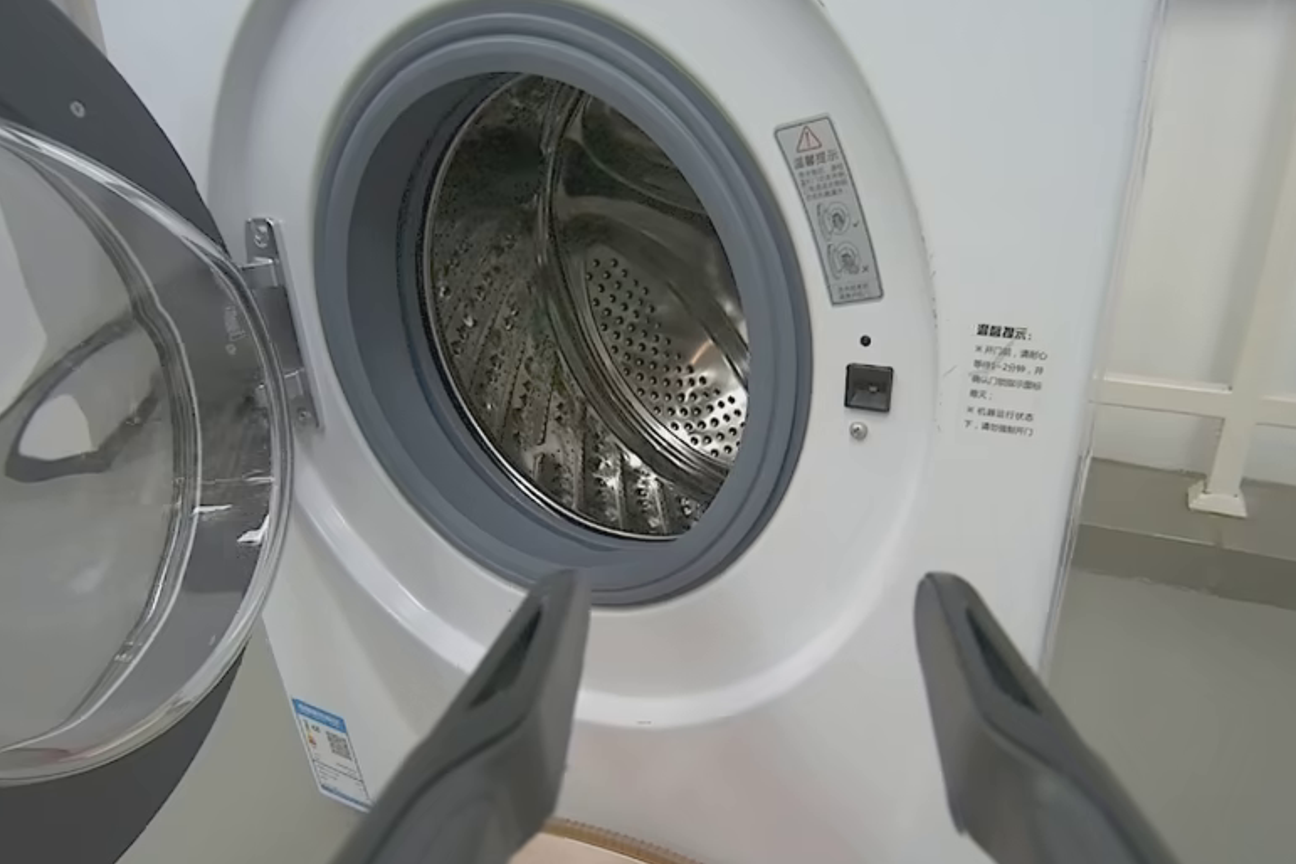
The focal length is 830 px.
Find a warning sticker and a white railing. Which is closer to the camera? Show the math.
Warning sticker: pixel (812, 150), depth ≈ 36.1 cm
White railing: pixel (1238, 402), depth ≈ 114.1 cm
Compare the depths: 36.1 < 114.1
Closer: warning sticker
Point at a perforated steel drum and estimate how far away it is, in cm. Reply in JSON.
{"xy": [587, 326], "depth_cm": 87.7}
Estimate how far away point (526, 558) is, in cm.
54.6
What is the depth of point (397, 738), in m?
0.670
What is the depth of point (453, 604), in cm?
59.3
